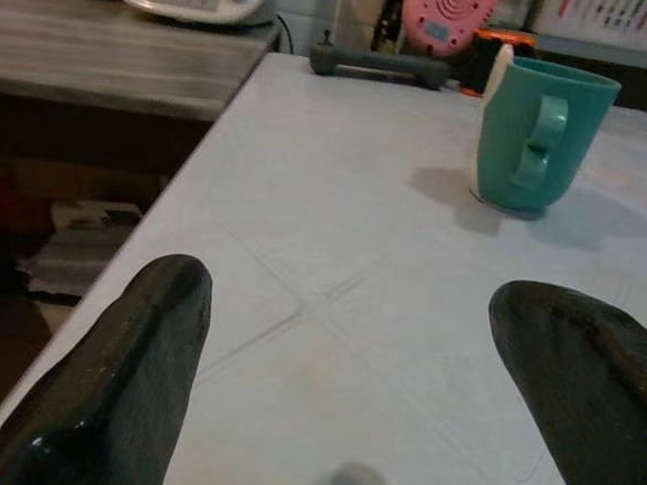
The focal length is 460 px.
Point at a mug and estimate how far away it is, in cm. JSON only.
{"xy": [545, 108], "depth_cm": 26.1}
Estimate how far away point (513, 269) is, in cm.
26.1
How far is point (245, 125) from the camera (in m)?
0.403
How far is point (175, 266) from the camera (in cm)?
9.1
